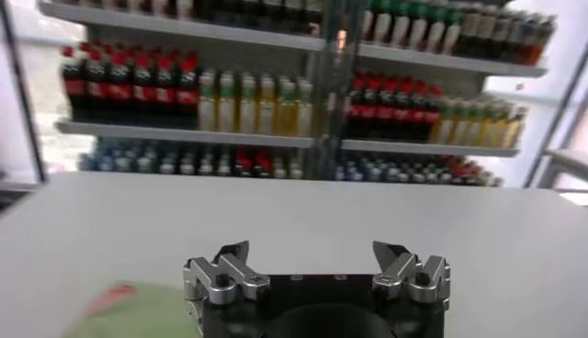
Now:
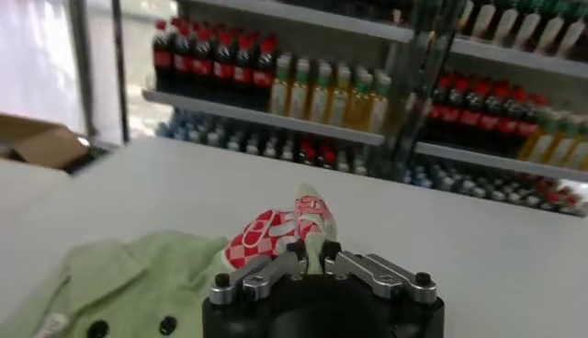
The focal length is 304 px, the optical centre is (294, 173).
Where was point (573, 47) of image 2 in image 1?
[455, 45]
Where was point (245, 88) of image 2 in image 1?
[171, 108]
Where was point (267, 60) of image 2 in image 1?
[190, 78]
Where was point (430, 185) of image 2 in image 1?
[361, 178]
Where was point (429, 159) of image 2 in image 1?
[356, 153]
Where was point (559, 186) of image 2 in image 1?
[464, 162]
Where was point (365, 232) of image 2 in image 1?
[301, 230]
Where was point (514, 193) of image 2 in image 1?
[431, 173]
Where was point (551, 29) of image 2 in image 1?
[436, 32]
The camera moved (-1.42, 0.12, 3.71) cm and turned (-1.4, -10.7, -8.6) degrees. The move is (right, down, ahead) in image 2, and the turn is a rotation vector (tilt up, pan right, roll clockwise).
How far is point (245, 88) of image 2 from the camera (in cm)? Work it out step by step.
Match in image 1: (171, 108)
Lens distortion: small
Without the rotation = (171, 108) rotated by (1.4, 10.7, 8.6) degrees = (243, 91)
Parallax in y = 91 - 88 = 3 px, too small to triangulate
Depth by eye ~ 108.2 cm
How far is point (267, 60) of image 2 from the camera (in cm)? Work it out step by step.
Match in image 1: (190, 78)
Lens distortion: small
Without the rotation = (190, 78) rotated by (1.4, 10.7, 8.6) degrees = (265, 64)
Parallax in y = 64 - 60 = 4 px, too small to triangulate
Depth by eye ~ 103.9 cm
